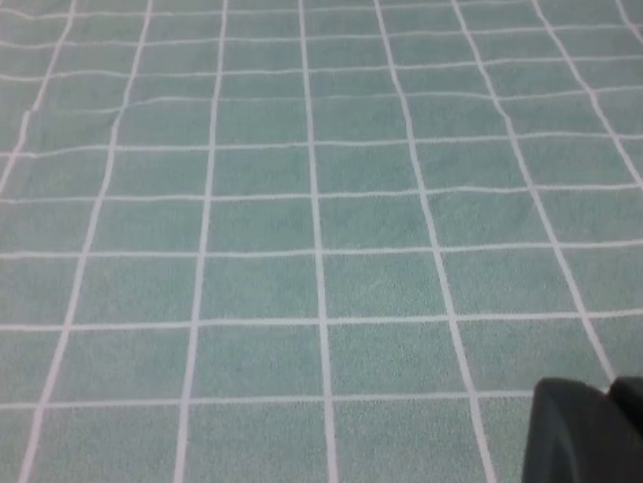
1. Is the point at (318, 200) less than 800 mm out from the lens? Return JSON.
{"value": true}
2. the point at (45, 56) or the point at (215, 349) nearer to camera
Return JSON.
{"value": "point at (215, 349)"}
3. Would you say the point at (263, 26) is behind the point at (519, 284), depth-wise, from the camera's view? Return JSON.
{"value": true}
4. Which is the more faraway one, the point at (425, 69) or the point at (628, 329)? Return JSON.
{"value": "point at (425, 69)"}
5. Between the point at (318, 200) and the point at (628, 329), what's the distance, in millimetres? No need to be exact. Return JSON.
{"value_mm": 139}
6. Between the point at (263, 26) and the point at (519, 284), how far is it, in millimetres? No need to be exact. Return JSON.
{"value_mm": 262}
